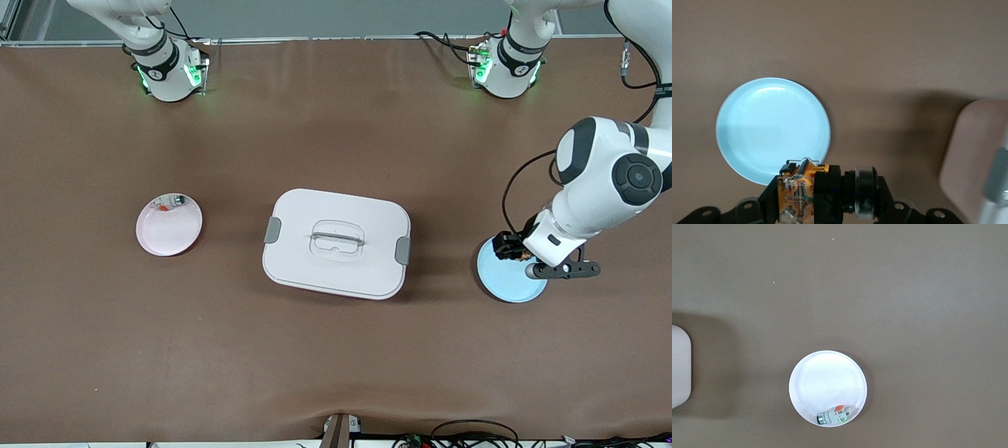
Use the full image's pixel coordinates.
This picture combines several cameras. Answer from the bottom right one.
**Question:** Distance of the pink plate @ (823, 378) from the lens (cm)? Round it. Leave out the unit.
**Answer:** 64

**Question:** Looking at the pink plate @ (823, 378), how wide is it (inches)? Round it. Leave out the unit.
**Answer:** 7

